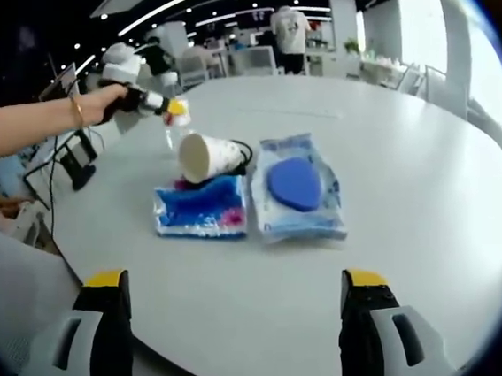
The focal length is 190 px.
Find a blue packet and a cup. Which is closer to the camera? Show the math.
Blue packet: at (280, 221), depth ~ 21.6 cm
Cup: at (207, 157), depth ~ 24.4 cm
Depths: 21.6 < 24.4
Closer to the camera: blue packet
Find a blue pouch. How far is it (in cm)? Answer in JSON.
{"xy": [209, 211], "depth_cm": 25.2}
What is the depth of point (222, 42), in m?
2.631
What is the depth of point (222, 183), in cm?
24.0
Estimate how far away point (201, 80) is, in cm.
259.1
